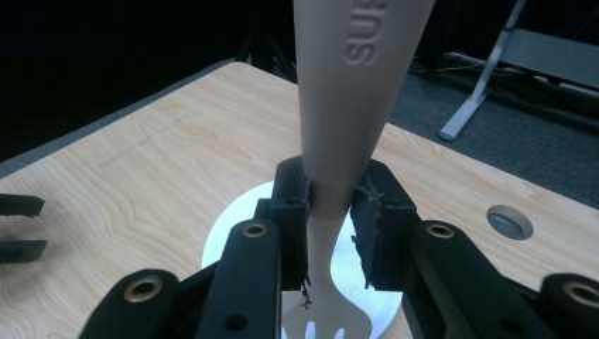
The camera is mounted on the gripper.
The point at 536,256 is 0.0 inches above the table.
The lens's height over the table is 11.9 inches.
